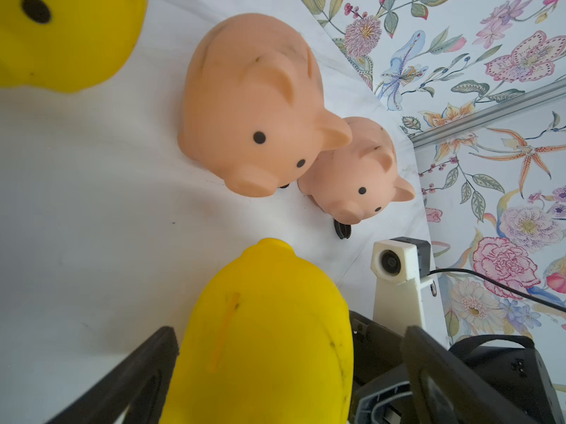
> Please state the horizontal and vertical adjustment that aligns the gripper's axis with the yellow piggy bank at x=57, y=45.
Move 91 mm to the left and 99 mm up.
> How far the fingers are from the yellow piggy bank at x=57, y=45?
I estimate 142 mm.
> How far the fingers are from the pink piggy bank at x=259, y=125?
I estimate 102 mm.
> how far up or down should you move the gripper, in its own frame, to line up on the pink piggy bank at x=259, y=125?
The up/down offset of the pink piggy bank at x=259, y=125 from the tool axis, in the gripper's own frame, is 66 mm up.
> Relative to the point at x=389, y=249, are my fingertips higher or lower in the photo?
The fingertips are lower in the photo.
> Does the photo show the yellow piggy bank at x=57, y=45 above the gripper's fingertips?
Yes.
